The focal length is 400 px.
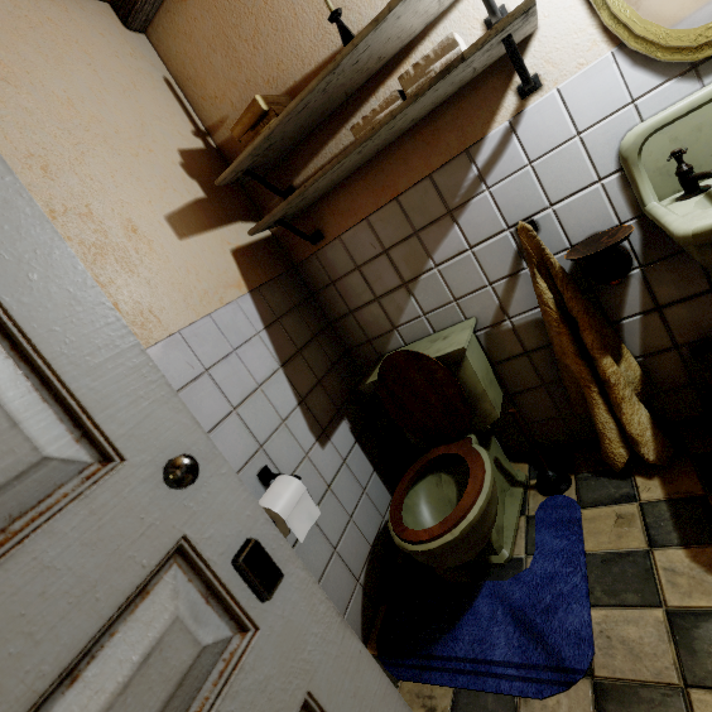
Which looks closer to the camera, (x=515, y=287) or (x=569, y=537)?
(x=569, y=537)

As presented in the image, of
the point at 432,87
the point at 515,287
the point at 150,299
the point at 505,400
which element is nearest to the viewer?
the point at 432,87

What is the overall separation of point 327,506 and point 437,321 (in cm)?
101

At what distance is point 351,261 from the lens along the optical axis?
2.04 m

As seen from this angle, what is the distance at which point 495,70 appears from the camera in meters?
1.47

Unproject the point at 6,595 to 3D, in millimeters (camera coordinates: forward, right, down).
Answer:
(464, -409, 279)

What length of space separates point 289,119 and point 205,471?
1384 mm

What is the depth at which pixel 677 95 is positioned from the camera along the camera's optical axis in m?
1.34

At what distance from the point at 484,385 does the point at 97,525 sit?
5.17 feet

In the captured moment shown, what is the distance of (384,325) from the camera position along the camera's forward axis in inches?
84.3

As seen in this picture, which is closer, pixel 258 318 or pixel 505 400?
pixel 258 318

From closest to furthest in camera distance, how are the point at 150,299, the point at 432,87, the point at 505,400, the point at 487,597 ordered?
the point at 432,87 → the point at 150,299 → the point at 487,597 → the point at 505,400

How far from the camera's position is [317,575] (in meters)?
1.62

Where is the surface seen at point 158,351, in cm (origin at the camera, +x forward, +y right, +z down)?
(140, -70, -2)

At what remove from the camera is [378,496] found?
2.09m

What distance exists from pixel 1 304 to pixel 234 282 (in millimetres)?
1283

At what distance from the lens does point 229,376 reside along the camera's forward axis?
1605mm

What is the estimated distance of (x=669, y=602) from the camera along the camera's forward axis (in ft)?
4.18

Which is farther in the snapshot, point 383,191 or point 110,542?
point 383,191

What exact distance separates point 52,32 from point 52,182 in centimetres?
73

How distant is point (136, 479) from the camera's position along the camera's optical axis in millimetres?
617

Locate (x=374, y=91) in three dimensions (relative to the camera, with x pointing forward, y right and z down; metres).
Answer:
(1.65, 0.07, -1.10)

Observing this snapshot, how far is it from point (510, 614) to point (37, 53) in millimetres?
2666
